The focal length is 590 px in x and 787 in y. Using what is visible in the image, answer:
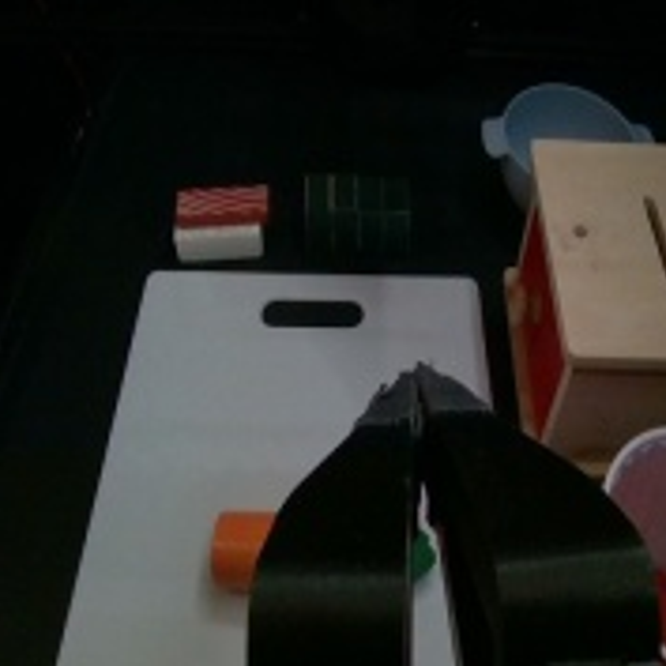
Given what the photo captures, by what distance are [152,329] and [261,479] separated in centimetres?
13.8

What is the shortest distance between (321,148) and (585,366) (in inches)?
13.04

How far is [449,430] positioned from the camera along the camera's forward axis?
0.107 meters

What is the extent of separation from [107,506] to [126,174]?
262 millimetres

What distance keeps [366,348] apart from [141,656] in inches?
8.57

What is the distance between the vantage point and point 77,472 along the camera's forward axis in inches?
16.49

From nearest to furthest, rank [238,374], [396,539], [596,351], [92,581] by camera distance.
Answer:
[396,539], [596,351], [92,581], [238,374]

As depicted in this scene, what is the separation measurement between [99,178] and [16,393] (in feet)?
0.606

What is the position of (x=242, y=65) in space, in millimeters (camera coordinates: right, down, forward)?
(-98, -220, 659)

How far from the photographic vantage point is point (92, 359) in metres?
0.466

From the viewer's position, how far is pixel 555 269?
1.186ft

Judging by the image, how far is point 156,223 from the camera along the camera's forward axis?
1.765 ft

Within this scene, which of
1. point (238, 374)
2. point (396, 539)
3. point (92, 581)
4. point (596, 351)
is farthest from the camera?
point (238, 374)

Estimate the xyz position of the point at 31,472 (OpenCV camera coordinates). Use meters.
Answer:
(-0.203, 0.071, 0.421)

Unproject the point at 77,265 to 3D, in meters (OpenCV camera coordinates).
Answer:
(-0.213, -0.043, 0.515)

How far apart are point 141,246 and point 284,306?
0.138 m

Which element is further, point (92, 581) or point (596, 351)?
point (92, 581)

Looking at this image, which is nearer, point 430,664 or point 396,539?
point 396,539

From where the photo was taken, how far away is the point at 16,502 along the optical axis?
1.345 feet

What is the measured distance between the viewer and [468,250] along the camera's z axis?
1.685 feet

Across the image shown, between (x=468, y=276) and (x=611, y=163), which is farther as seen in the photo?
(x=468, y=276)

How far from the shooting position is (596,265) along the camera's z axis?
0.361 metres

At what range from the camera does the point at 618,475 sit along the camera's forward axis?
0.987 feet
